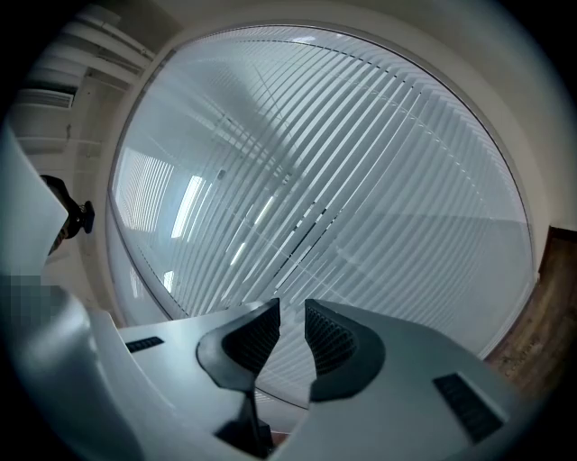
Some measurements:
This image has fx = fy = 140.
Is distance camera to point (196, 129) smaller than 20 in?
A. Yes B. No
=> A. Yes
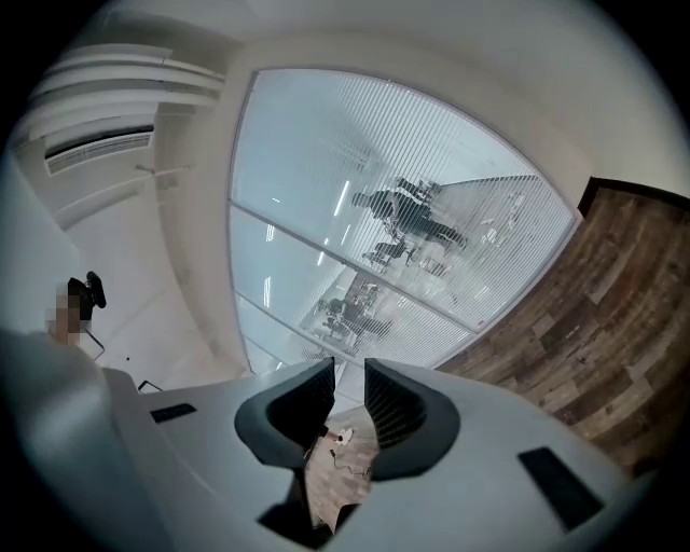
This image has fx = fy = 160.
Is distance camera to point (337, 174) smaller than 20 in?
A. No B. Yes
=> A. No
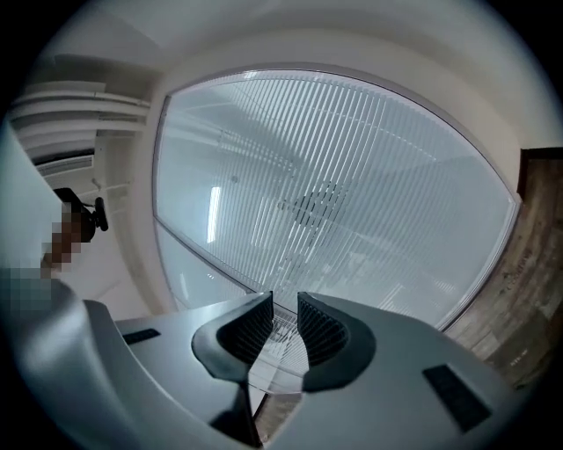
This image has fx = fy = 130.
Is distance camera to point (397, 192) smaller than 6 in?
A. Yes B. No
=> B. No
